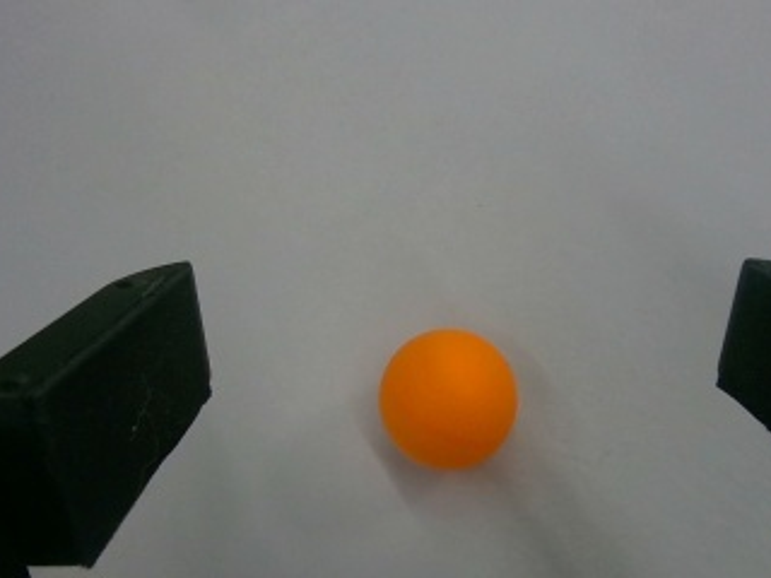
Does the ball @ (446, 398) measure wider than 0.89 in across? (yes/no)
Yes
